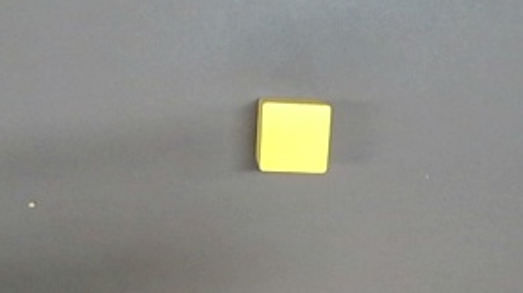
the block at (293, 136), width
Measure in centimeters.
About 5.4 centimeters, judging by the image.
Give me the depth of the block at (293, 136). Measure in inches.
I'd estimate 19.7 inches.
